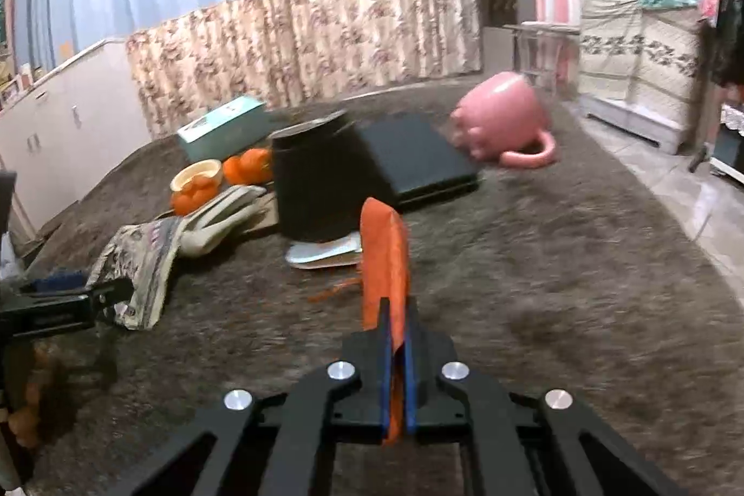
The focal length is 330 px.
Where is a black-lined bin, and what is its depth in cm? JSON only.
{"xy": [313, 183], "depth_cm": 20.4}
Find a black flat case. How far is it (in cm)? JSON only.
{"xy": [422, 167], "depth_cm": 27.1}
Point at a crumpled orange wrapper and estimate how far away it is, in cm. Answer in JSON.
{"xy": [386, 264], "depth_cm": 12.7}
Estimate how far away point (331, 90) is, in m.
2.405
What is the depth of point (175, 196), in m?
0.257
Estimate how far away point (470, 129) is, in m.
0.287
